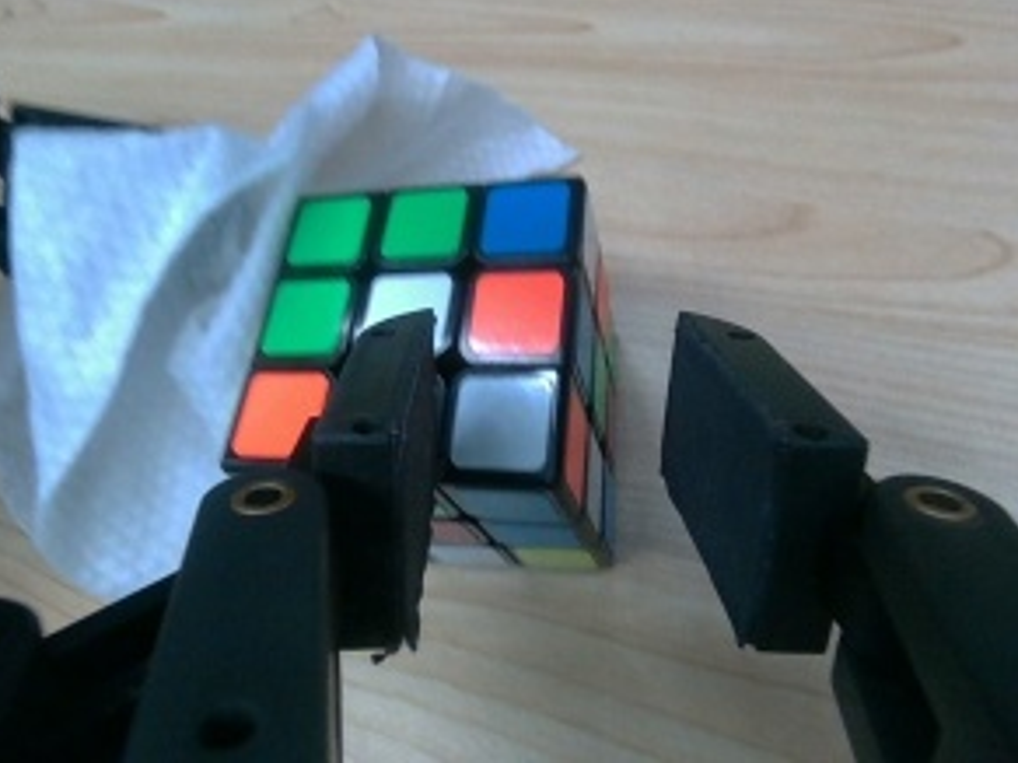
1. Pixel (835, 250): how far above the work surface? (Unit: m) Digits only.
0.00
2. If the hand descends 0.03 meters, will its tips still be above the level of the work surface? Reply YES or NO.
YES
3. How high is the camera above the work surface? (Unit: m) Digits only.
0.16
